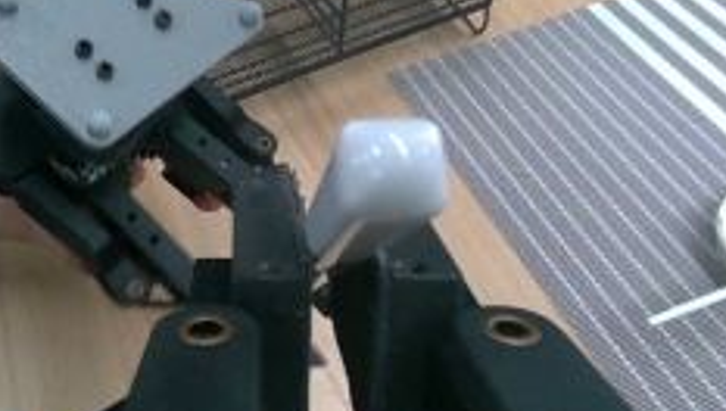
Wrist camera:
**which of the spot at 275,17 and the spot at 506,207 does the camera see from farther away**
the spot at 275,17

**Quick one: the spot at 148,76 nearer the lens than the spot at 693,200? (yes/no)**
yes

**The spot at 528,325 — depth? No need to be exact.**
77 mm

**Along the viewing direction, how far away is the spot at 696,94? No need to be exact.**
430 mm

